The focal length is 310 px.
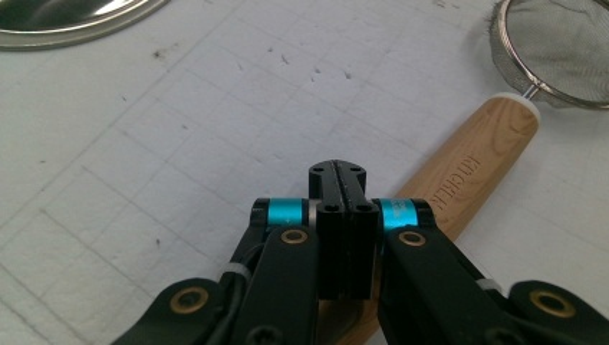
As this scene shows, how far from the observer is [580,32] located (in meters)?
0.159

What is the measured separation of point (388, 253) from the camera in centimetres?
6.7

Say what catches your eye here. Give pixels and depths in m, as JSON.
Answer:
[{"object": "handle", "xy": [474, 163], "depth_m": 0.111}, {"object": "strainer", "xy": [568, 49], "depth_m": 0.154}]

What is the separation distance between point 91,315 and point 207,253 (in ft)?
0.123

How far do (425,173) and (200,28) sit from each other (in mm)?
126

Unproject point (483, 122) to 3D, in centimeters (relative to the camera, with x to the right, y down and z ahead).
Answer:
(7.0, -1.9, 12.0)

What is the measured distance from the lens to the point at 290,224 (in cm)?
7.2

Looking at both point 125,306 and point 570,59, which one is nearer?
point 125,306

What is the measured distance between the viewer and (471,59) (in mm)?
148

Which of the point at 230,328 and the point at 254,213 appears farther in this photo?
the point at 254,213

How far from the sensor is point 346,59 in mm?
146

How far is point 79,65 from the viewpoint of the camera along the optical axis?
14.0 centimetres

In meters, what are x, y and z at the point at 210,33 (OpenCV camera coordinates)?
(-0.045, -0.067, 0.151)

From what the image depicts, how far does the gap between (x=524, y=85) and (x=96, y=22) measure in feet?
0.649

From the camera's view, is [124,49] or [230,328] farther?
[124,49]

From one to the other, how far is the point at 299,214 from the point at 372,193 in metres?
0.045

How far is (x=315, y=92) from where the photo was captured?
13.7 centimetres

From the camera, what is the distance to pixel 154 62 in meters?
0.142
